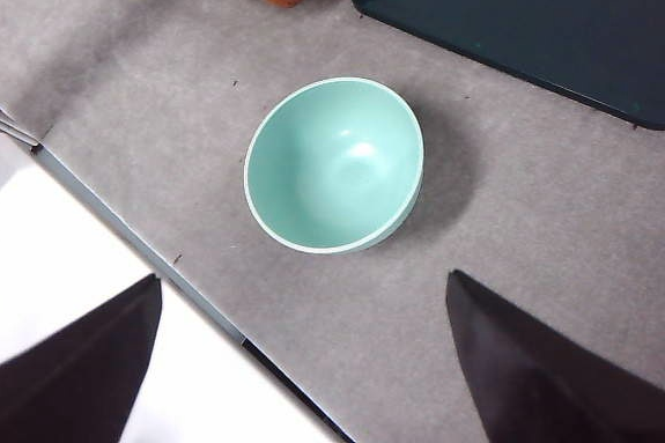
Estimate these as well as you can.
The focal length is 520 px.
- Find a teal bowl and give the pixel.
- (332, 165)
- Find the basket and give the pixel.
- Not in frame.
